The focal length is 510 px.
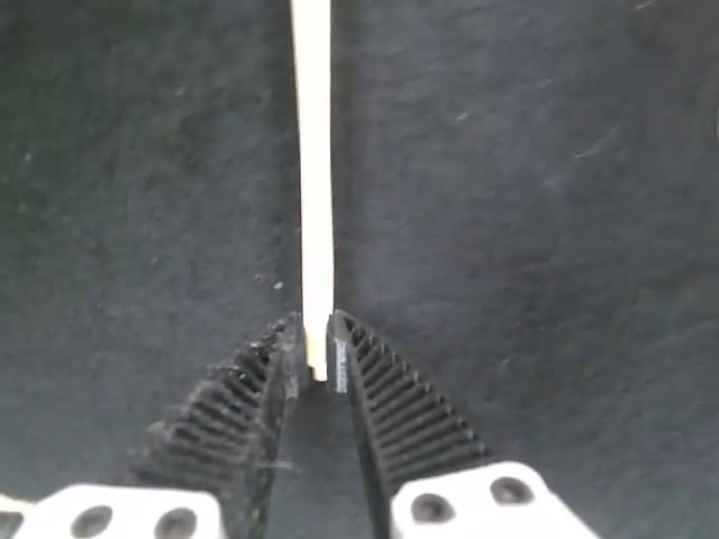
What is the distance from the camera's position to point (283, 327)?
122mm

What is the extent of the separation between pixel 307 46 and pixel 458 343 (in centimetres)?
8.9

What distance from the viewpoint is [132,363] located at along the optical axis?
13.4 cm

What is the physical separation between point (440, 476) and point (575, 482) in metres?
0.12

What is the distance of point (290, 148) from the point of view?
0.12 m

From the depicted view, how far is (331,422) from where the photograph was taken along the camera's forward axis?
14.8cm

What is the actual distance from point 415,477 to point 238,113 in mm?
87

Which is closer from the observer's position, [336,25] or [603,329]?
[336,25]

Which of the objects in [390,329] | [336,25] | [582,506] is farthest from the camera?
[582,506]

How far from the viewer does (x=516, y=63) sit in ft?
0.41

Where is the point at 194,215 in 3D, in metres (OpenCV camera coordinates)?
(-0.039, -0.012, 0.125)

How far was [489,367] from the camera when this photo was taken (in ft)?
0.50

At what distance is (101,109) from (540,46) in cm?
10.4

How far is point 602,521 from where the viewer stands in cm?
18.2

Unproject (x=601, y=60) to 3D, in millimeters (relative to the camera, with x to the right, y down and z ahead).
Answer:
(63, -51, 129)

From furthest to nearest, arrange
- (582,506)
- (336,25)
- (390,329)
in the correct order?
(582,506)
(390,329)
(336,25)

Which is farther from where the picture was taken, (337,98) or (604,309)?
(604,309)

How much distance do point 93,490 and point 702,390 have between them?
0.589 feet

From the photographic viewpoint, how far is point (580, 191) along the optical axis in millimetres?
140

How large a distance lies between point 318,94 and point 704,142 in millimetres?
108

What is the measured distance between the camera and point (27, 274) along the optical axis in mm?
123

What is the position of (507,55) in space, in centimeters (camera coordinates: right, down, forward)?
(3.8, -5.0, 12.5)

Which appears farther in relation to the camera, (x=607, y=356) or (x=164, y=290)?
(x=607, y=356)
